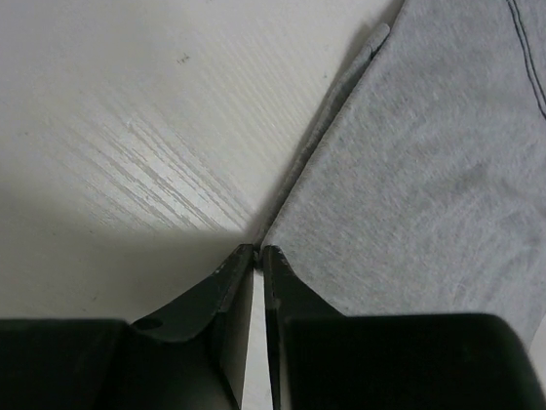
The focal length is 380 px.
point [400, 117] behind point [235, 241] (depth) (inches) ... 2.0
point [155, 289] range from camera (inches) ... 5.2
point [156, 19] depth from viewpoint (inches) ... 4.7
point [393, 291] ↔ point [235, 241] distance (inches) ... 4.5
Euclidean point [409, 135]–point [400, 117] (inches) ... 0.5
